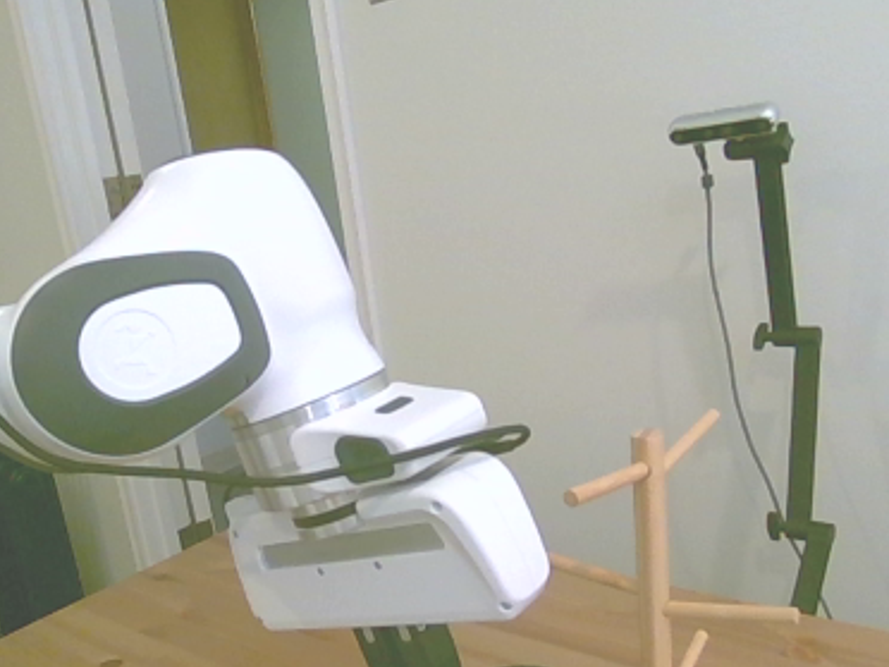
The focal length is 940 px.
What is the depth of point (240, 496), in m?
0.55
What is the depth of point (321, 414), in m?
0.45
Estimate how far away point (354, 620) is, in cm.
51.0
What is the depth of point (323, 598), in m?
0.51
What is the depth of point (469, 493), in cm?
42.3
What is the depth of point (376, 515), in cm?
46.3
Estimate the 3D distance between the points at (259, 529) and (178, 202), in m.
0.19
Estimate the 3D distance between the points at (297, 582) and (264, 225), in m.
0.20
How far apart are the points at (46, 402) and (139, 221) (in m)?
0.09
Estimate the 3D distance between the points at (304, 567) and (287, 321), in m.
0.14
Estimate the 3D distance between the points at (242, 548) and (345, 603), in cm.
7.9
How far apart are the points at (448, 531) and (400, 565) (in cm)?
4.1
